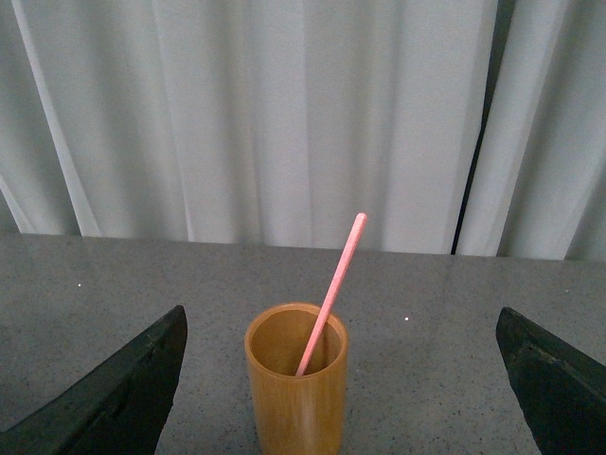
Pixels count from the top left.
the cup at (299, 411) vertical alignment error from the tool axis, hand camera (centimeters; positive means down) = +18.4
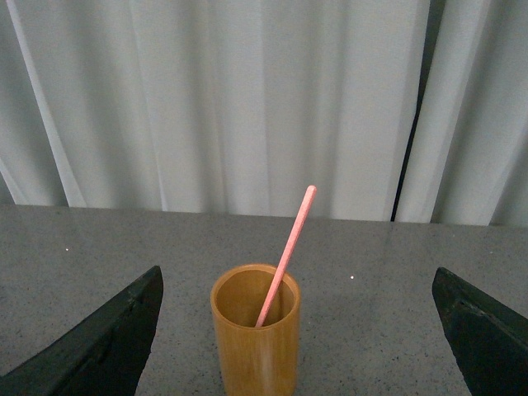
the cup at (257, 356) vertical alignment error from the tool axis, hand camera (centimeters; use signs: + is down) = +18.1
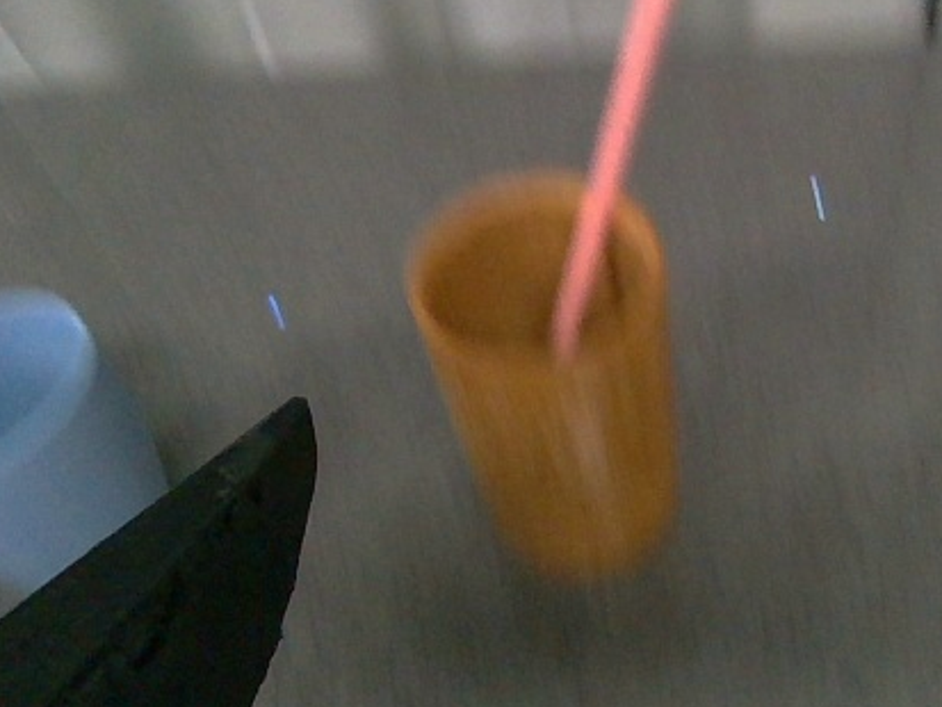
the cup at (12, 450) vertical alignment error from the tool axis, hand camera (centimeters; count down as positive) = +12.5
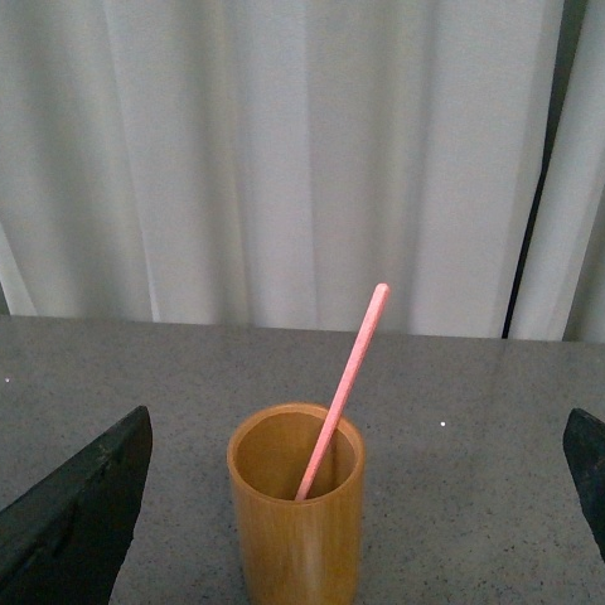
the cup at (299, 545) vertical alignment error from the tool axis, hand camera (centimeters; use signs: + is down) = +18.1
